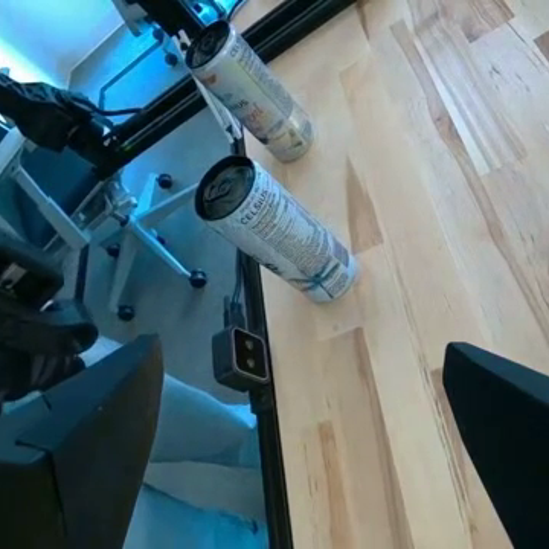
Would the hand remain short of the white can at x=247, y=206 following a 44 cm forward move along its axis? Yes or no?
no
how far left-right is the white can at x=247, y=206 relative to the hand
left: 2.5 cm
